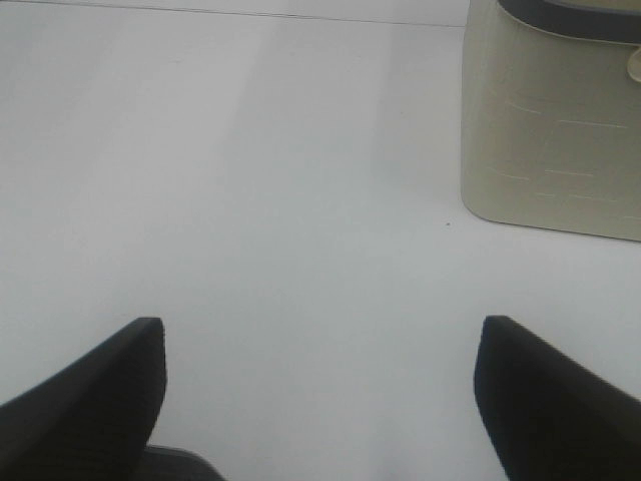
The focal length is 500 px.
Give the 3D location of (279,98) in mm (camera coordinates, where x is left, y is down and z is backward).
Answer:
(46, -142, -572)

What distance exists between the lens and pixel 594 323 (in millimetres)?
395

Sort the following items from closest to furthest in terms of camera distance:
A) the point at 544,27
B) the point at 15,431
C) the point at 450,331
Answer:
1. the point at 15,431
2. the point at 544,27
3. the point at 450,331

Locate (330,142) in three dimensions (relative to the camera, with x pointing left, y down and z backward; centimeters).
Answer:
(-1.0, -8.4, -52.5)

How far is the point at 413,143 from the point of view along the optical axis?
52.4cm

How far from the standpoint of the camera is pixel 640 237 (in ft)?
1.429

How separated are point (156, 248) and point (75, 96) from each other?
0.252 m

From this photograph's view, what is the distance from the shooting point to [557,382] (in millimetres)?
87

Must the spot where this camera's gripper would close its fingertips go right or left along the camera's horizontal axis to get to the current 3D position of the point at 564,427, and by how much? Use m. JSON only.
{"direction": "right", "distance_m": 0.040}

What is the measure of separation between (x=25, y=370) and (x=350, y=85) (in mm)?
427

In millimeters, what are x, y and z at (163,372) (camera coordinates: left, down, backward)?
(37, 35, -118)

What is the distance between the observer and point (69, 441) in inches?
3.03

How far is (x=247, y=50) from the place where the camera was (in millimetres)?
633

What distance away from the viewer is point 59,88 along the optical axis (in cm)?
58.4

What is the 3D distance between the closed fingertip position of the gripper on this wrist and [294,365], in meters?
0.264

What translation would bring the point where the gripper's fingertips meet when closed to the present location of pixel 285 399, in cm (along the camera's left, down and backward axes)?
(2.5, 9.4, -23.7)

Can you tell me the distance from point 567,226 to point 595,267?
1.57 inches

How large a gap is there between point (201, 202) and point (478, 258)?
25.6 cm

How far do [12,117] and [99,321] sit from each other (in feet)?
0.966

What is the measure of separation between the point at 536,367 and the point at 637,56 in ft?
0.944

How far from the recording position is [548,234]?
17.67 inches

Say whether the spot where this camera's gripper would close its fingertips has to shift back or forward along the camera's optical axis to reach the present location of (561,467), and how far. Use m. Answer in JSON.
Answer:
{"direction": "back", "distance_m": 0.035}

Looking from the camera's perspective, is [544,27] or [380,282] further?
[380,282]

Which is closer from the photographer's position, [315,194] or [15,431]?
[15,431]

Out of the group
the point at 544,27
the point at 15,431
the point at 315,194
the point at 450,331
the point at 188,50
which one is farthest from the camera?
the point at 188,50

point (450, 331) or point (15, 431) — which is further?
point (450, 331)

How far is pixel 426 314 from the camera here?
0.399m
